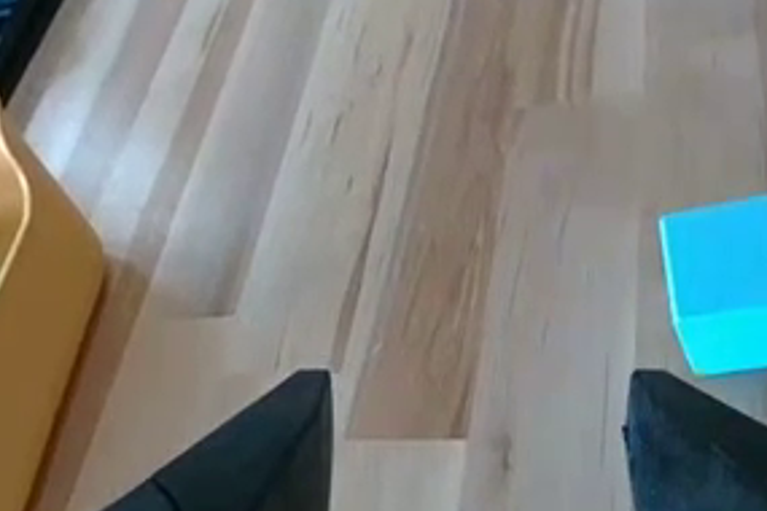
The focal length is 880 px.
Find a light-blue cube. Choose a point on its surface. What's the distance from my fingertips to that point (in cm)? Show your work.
Where the fingertips would meet: at (490, 415), depth ~ 11.0 cm
Light-blue cube: at (738, 283), depth ~ 19.4 cm
Ahead = object depth - fingertip depth = 19.4 - 11.0 = 8.4 cm
Right of the fingertips ~ 6.3 cm
Down from the fingertips ~ -1.4 cm
Distance = sqrt(ahead**2 + right**2 + down**2) = sqrt(8.4**2 + 6.3**2 + (-1.4)**2) = 10.6 cm
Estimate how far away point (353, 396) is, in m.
0.26
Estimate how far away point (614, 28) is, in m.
0.30
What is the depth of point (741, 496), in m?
0.08
